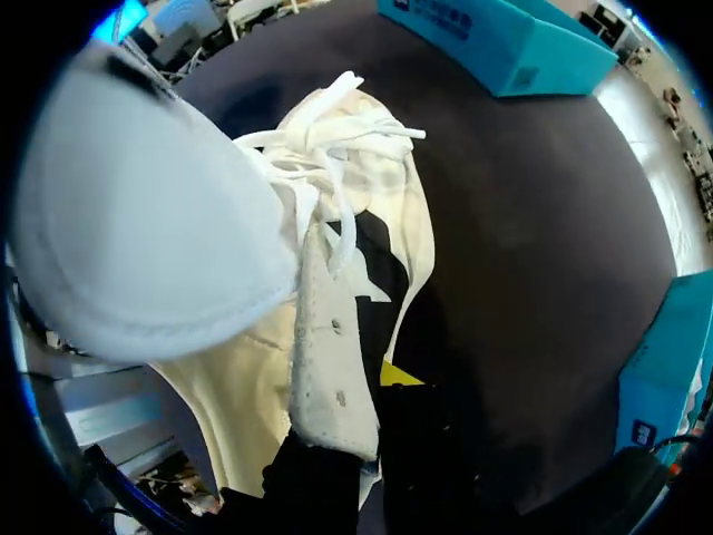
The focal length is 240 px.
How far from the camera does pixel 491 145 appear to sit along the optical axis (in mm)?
204

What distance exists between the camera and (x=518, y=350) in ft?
0.60

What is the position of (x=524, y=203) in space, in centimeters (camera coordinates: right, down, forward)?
(15.5, -7.2, 19.5)

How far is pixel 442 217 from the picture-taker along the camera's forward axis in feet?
0.66

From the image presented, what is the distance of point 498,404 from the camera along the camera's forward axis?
178mm

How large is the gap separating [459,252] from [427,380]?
117 millimetres

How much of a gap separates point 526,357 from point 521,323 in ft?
0.11

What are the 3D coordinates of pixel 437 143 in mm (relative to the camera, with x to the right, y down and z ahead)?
(68, -136, 210)

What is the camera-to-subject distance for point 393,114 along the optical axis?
219 millimetres

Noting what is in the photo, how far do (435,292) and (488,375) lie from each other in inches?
3.73

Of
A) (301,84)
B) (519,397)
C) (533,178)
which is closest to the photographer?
(519,397)

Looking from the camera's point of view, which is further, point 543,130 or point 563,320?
point 543,130

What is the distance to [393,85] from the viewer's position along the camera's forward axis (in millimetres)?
225

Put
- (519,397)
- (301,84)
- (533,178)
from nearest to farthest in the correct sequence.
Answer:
(519,397), (533,178), (301,84)

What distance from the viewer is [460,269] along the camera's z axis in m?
0.20

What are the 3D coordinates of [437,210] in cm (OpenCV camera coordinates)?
(6.0, -5.8, 20.3)

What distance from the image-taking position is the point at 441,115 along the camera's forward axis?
0.21 metres

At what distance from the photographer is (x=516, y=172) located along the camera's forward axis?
0.20m

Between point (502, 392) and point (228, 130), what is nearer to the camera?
point (502, 392)

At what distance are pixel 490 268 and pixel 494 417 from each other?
14.8cm

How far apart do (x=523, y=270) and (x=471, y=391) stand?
123 millimetres

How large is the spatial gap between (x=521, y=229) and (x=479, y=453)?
0.23 meters

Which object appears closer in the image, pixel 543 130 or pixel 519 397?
pixel 519 397
